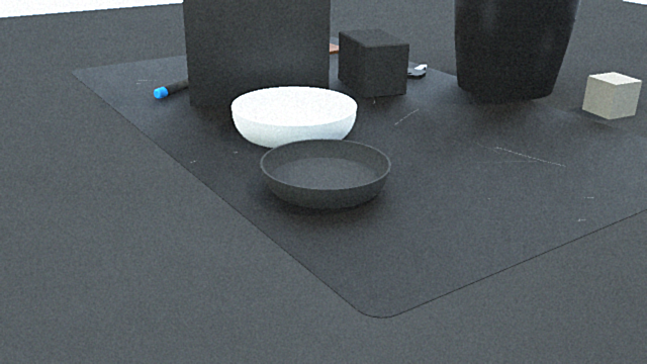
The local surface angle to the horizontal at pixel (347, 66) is 90°.
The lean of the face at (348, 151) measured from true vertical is 19°.
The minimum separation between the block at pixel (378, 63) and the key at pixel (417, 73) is 0.7 inches.
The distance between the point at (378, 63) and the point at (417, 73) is 2.9 inches.
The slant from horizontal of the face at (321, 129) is 86°.
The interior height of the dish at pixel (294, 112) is 0.6 inches.
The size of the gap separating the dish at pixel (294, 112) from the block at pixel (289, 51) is 0.8 inches.
